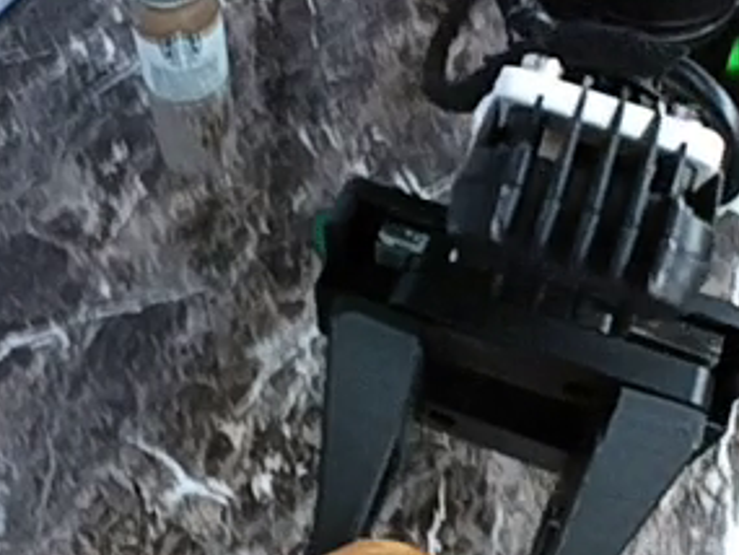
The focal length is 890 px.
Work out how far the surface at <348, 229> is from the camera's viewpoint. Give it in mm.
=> 193
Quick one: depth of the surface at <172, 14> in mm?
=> 462
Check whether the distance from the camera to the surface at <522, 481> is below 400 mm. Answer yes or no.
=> no
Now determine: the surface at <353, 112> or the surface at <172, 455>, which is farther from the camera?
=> surface at <353, 112>
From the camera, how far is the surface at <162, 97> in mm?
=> 514
